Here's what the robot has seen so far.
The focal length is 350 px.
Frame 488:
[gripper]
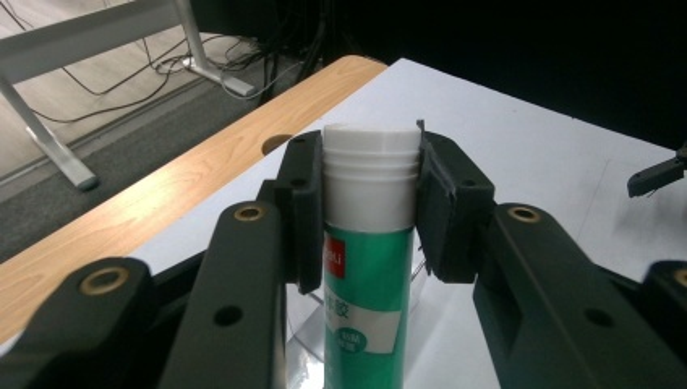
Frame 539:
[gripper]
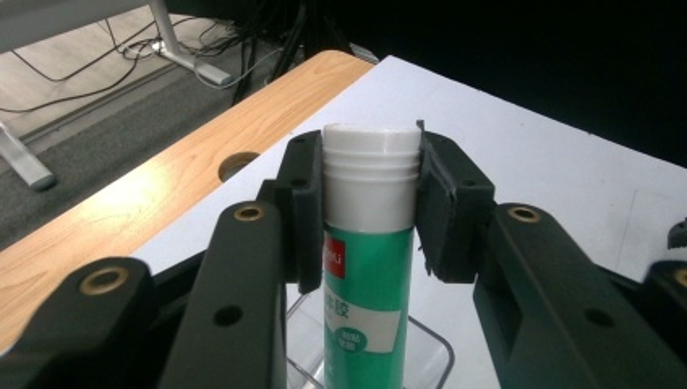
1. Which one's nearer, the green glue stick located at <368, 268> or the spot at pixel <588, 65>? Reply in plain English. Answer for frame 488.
The green glue stick located at <368, 268>, it seems.
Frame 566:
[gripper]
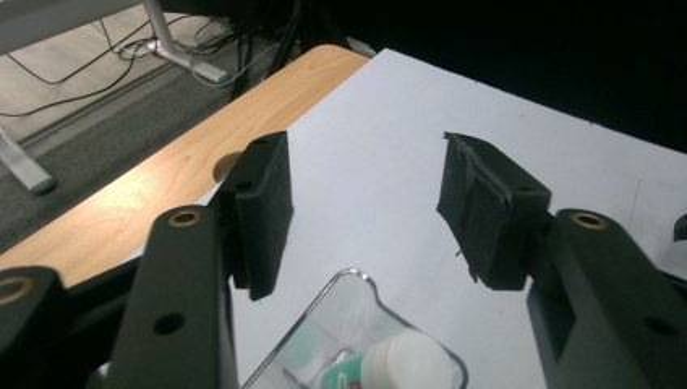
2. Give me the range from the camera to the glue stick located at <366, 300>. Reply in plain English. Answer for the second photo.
10.3 cm or so.
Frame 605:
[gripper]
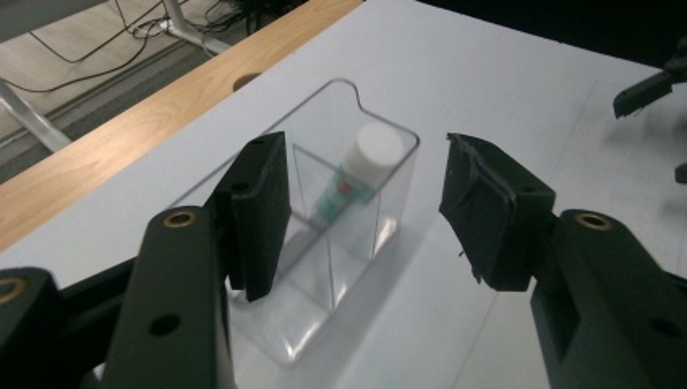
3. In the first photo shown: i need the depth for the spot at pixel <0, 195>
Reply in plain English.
Looks like 119.6 cm.
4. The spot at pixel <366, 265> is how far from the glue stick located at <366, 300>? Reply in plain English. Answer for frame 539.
1.1 cm
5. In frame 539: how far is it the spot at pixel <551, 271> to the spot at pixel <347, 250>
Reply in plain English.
~5.4 cm
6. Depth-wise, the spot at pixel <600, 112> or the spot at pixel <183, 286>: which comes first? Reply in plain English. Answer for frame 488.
The spot at pixel <183, 286> sits closer.
